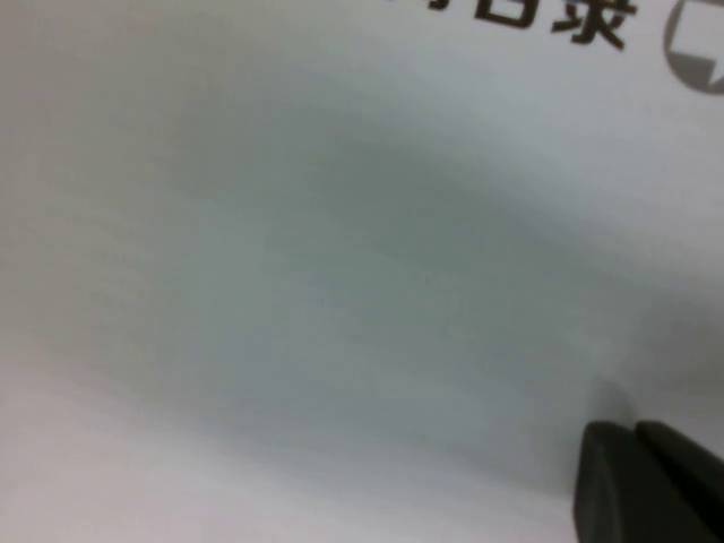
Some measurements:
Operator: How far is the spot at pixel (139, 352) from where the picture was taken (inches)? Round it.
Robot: 5 inches
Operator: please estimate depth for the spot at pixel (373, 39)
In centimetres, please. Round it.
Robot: 11 centimetres
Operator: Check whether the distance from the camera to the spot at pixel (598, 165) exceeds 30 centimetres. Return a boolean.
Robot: false
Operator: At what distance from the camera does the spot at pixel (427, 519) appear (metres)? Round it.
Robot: 0.13 metres
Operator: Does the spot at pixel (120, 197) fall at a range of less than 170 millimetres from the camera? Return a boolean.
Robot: true
